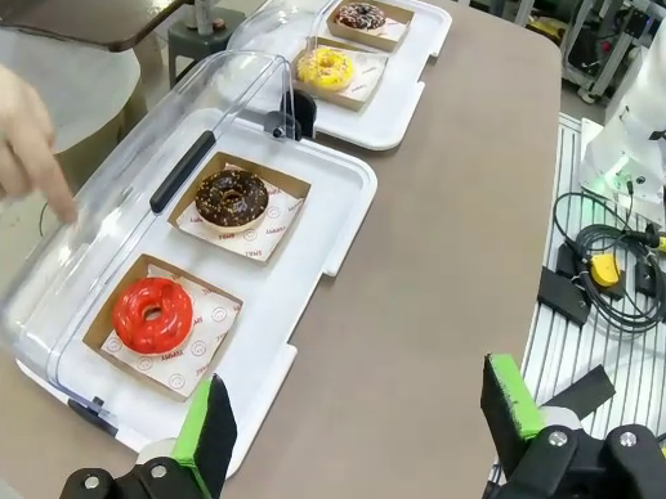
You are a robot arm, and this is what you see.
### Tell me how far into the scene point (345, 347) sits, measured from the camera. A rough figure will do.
53 centimetres

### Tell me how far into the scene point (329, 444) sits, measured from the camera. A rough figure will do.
47 centimetres

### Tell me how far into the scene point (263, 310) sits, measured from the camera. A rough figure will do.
53 centimetres

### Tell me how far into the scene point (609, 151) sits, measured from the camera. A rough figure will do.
84 centimetres

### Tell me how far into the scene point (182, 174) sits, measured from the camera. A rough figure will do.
39 centimetres

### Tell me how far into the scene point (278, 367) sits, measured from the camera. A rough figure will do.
49 centimetres

